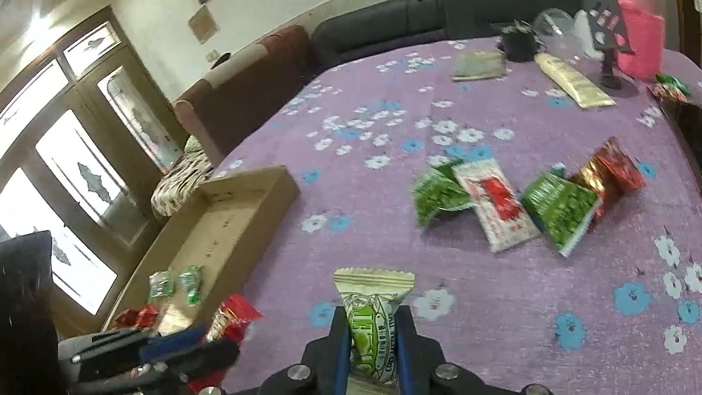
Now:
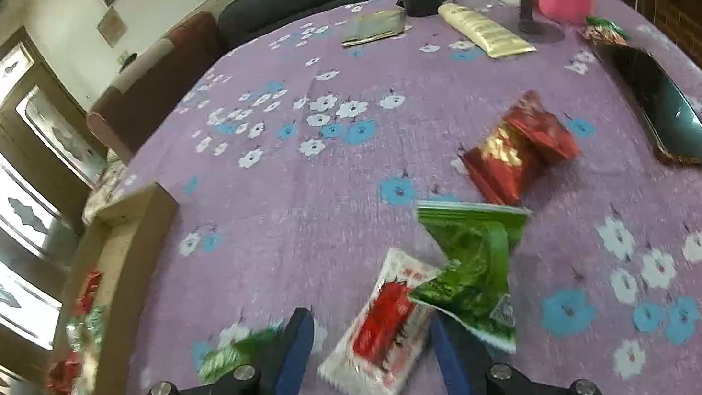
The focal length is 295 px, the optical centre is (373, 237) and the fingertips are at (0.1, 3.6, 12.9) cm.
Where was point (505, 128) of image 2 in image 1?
[595, 162]
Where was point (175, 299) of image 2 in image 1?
[294, 267]
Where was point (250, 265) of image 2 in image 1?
[382, 246]
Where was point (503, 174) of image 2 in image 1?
[592, 196]
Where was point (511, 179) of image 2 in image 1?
[597, 201]
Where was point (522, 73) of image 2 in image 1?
[604, 123]
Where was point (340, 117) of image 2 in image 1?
[461, 141]
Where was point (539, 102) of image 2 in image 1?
[618, 146]
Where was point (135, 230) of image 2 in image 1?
[260, 203]
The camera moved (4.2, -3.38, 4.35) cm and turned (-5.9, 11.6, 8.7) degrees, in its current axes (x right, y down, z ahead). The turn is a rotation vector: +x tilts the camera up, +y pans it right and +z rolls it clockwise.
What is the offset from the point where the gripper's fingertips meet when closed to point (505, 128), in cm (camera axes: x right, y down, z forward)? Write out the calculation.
Match in image 1: (595, 162)
Lens distortion: too large to triangulate
Depth by eye ≈ 13.5 cm
Right of the camera ≈ 6.9 cm
Down from the camera ≈ -5.7 cm
From the fingertips = (right, down, depth) - fingertips = (6.9, -5.7, 13.5) - (0.1, 3.6, 12.9) = (6.8, -9.3, 0.6) cm
Between the fingers? no
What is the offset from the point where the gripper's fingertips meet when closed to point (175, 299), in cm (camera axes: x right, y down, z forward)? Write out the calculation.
Match in image 1: (294, 267)
Lens distortion: too large to triangulate
Depth by eye ≈ 19.0 cm
Right of the camera ≈ -15.5 cm
Down from the camera ≈ 4.9 cm
From the fingertips = (right, down, depth) - fingertips = (-15.5, 4.9, 19.0) - (0.1, 3.6, 12.9) = (-15.6, 1.3, 6.1) cm
Between the fingers? no
